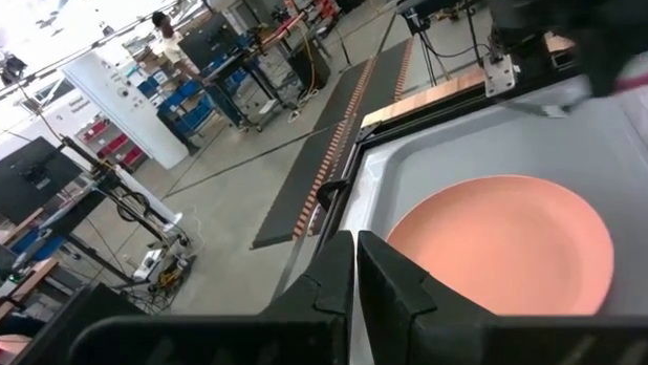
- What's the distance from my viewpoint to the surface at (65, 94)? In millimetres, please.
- Approximately 4818 mm.
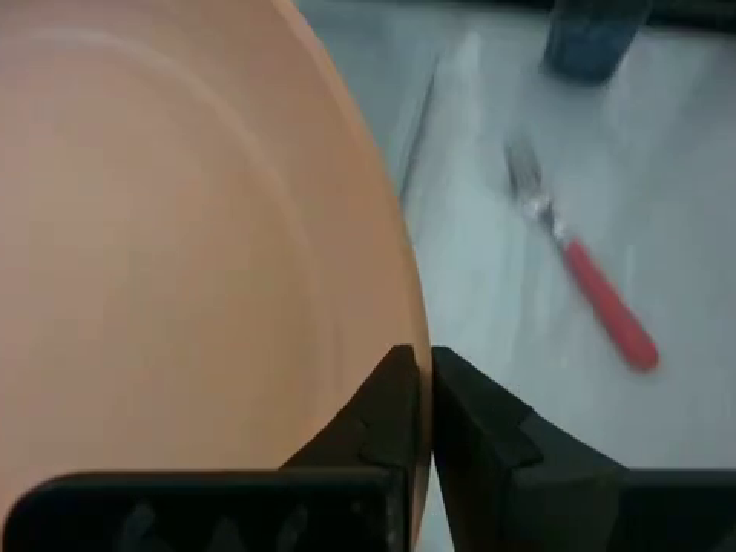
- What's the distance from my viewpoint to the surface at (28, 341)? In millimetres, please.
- Approximately 144 mm.
